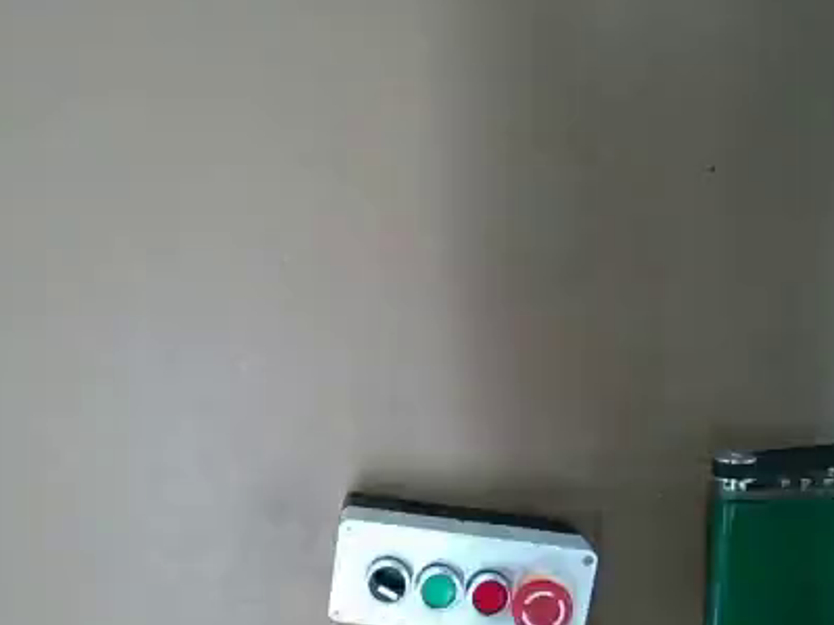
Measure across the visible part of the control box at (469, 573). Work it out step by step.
Actual size: about 17.0 cm
Edges: (334, 556), (591, 589)
Size in pixels = sqrt((591 - 334)^2 + (589 - 556)^2) = 259 px
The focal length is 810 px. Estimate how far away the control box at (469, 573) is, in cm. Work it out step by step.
Distance = focal length * actual size / size in pixels = 810 * 17.0 / 259 = 53.2 cm
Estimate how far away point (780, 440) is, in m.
0.583
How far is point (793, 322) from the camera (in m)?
0.568
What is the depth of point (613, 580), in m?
0.602
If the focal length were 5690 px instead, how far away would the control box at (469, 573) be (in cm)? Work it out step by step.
Distance = focal length * actual size / size in pixels = 5690 * 17.0 / 259 = 373.5 cm
